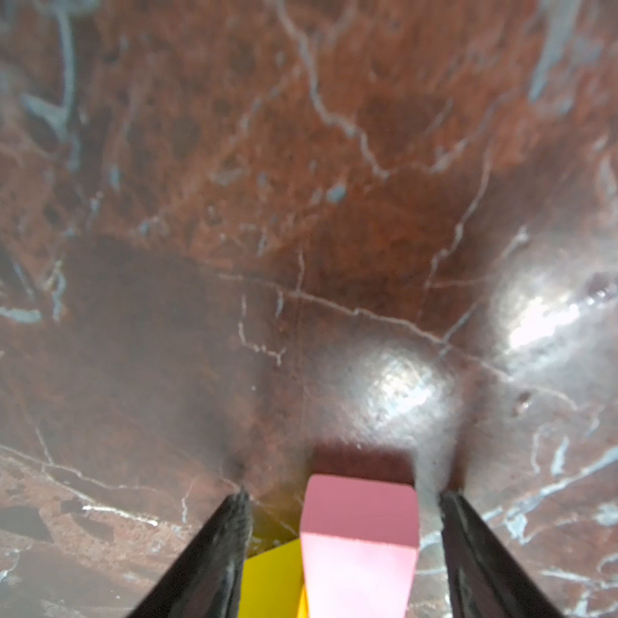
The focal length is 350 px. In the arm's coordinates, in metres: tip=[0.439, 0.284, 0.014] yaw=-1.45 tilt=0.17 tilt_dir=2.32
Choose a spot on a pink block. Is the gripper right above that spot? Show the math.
Pink block: pixel (359, 529)
Going straight down, the gripper lands at: (347, 506)
Gap right in the image: about 0.004 m
Gap up in the image: about 0.010 m (measured parallel to the ground, though from here the point appears below the landing spot)
Image right, in the arm's axes = (cos(yaw), sin(yaw)) = (cos(-1.45), sin(-1.45)) = (0.121, -0.993)
Image up, in the arm's axes = (-sin(yaw), cos(yaw)) = (0.993, 0.121)
Move = gap right * image right + gap up * image up = 0.004 * (0.121, -0.993) + 0.010 * (0.993, 0.121) = (0.010, -0.003) m
Goal = tip + move = (0.439, 0.284) + (0.010, -0.003) = (0.449, 0.281) m
Distance to move = sqrt(0.010^2 + (-0.003)^2) = 0.010 m
Lined up (within 0.02 m)? 0.010 < 0.02, so yes
